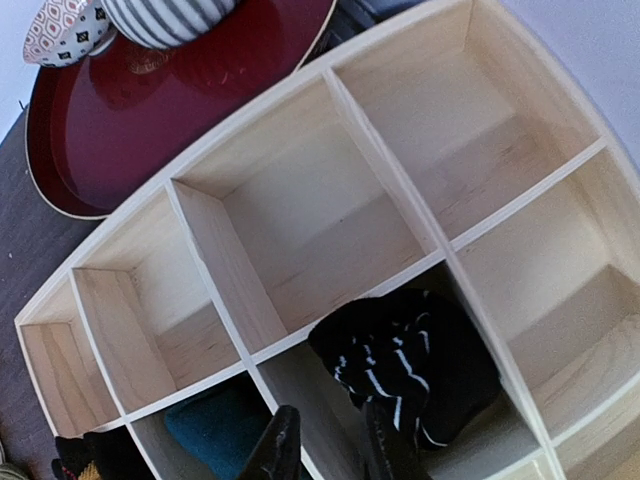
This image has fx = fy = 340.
From the camera's viewpoint, the farther of point column 484, row 18 and point column 299, row 177 is point column 299, row 177.
The distance from point column 484, row 18 to point column 407, row 241 is 11.4 cm.
Looking at point column 35, row 164 and point column 270, row 223, what sits nearer the lens is point column 270, row 223.
Measured from the camera, point column 512, row 79 is 13.6 cm away.
Point column 150, row 453 and point column 512, row 79 are 25.5 cm apart.
Along the camera's viewing axis, point column 407, row 241 is 15.8 cm out.
The Euclidean distance from point column 270, row 223 to point column 299, row 177 measures 2.8 cm.
Point column 150, row 453 lies at roughly 12.9 cm from the camera.
